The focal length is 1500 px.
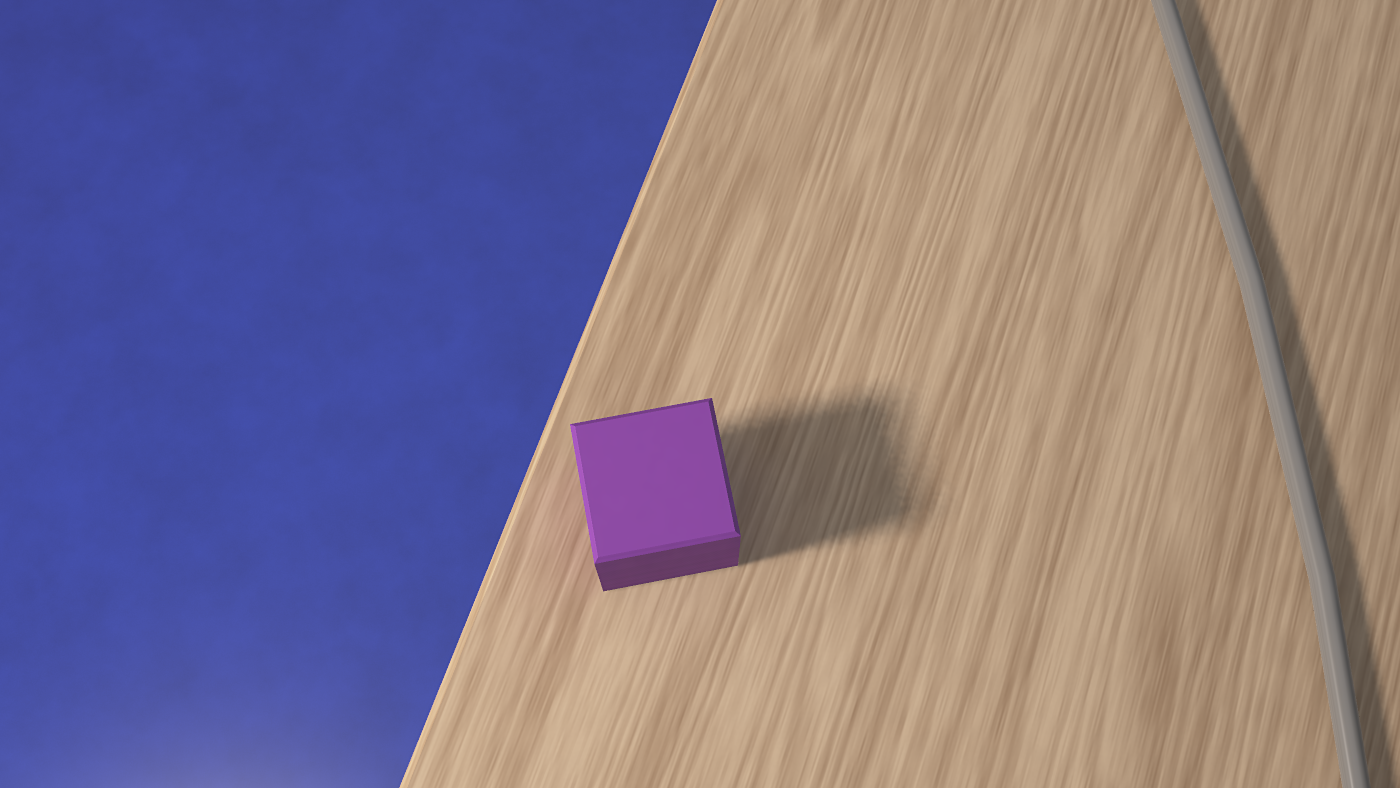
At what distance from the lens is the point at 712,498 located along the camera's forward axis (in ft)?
1.012

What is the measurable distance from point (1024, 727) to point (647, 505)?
96mm

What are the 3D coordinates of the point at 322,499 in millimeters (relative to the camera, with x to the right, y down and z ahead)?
(-311, 87, 1234)

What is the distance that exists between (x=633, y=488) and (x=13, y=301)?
114.3 cm

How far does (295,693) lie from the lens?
46.58 inches

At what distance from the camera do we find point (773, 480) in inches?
13.44

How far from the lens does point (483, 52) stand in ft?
4.491

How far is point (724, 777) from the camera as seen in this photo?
0.320 metres

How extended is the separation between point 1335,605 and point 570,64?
1124 millimetres

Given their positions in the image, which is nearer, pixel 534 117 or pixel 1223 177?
pixel 1223 177

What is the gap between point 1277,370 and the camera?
343 millimetres

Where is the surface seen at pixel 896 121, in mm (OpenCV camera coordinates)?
(49, -67, 371)

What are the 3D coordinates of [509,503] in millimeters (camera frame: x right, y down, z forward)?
(-157, 90, 1232)

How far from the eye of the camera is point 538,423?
1254mm

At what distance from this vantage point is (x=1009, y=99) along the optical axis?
0.373m

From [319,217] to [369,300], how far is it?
9.3 centimetres

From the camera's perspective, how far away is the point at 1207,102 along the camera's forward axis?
0.367 metres

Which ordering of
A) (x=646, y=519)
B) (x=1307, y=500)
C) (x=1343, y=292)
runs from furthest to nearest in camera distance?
(x=1343, y=292) → (x=1307, y=500) → (x=646, y=519)

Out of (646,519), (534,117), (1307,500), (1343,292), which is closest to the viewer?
(646,519)

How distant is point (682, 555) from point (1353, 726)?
5.78 inches

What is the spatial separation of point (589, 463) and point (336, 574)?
95.2 centimetres

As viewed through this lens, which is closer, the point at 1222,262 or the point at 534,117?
the point at 1222,262

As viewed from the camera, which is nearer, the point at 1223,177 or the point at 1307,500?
the point at 1307,500
